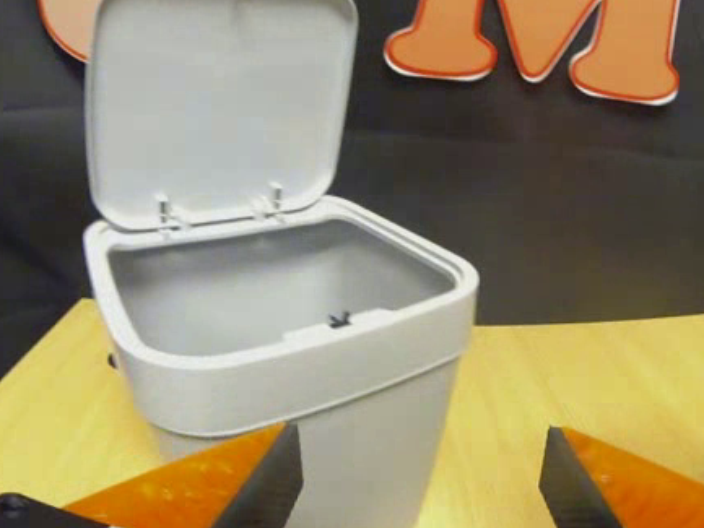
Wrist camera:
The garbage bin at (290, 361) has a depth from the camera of twenty-four centimetres.
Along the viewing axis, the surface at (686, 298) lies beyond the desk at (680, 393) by fifteen centimetres.
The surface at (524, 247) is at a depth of sixty-eight centimetres.
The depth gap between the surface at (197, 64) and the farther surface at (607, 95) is twenty centimetres.
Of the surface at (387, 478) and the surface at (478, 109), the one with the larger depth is the surface at (478, 109).
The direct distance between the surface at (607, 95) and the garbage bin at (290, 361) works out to fifty-three centimetres.
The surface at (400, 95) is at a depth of fifty-six centimetres.
